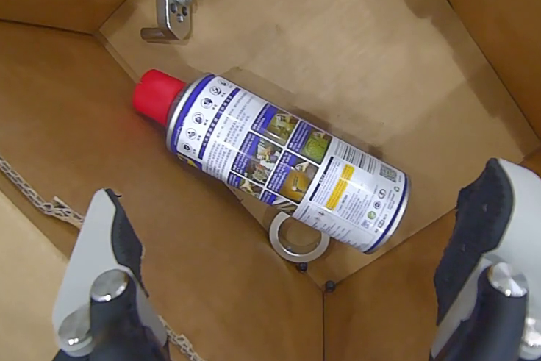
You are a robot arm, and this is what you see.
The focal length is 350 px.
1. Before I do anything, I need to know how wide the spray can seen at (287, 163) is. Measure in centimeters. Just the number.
5.8
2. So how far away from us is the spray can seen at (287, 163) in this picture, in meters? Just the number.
0.217
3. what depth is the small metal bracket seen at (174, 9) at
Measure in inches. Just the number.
9.5
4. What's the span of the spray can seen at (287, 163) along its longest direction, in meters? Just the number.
0.193
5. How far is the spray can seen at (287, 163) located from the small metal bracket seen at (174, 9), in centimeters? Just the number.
13.5
